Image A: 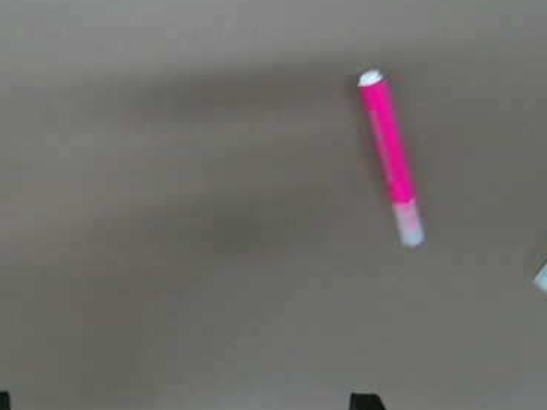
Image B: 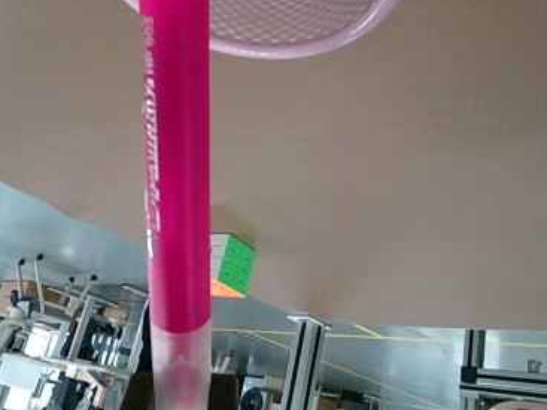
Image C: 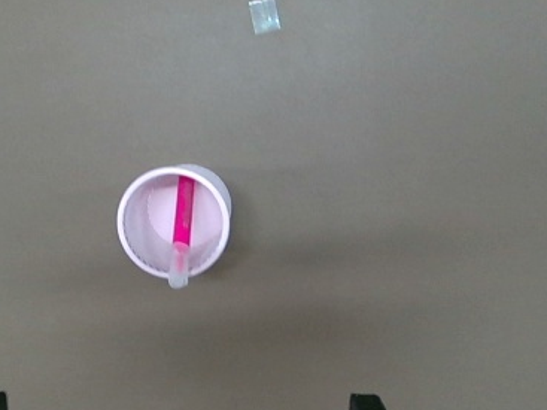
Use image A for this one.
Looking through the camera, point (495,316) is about 0.481 meters away.
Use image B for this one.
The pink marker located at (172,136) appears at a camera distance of 0.114 meters.
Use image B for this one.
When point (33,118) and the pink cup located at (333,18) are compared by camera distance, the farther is point (33,118).
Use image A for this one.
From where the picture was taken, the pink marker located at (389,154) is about 0.411 meters away.
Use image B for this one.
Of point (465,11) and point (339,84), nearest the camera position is point (465,11).
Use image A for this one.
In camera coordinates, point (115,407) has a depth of 0.480 meters.
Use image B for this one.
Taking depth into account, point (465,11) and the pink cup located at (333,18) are 0.138 meters apart.
